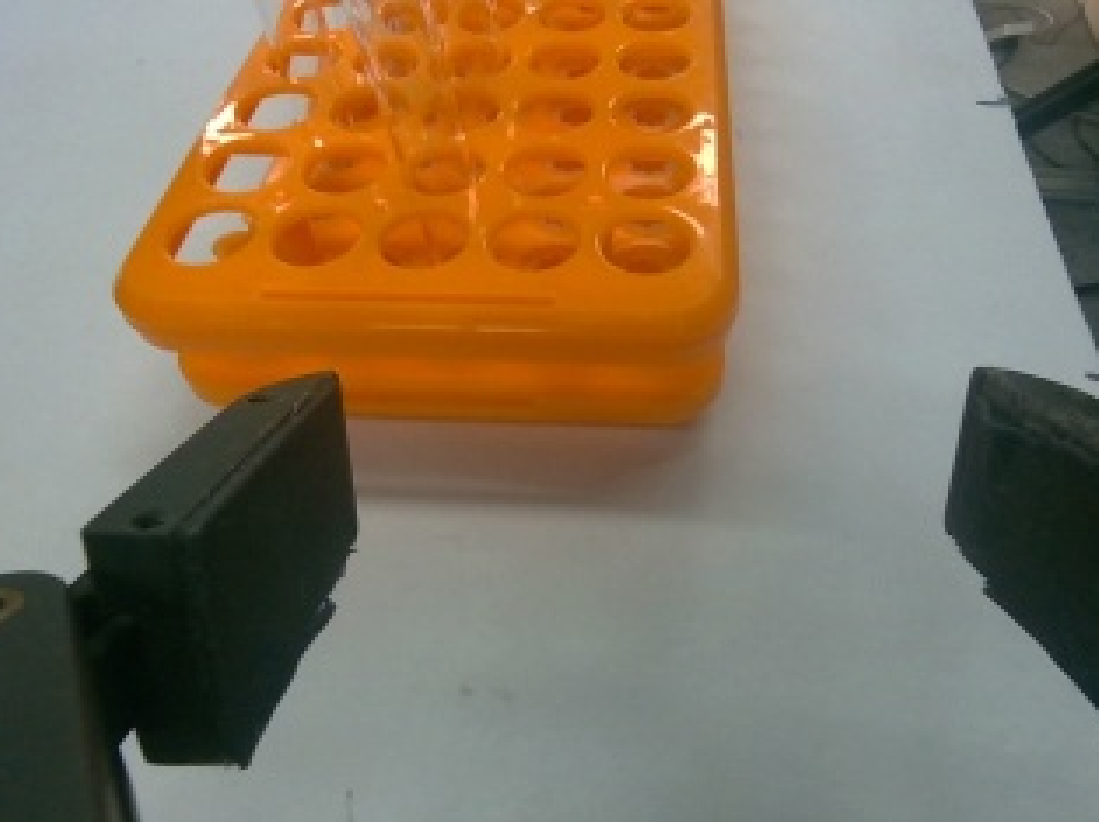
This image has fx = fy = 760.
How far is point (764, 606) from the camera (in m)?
0.156
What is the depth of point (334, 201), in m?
0.162
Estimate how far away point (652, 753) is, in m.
0.140
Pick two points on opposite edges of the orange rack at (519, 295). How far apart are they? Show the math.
True size ≈ 12.2 cm
Edge pixels: (155, 211), (729, 211)
Apparent size = 729 - 155 = 574 px
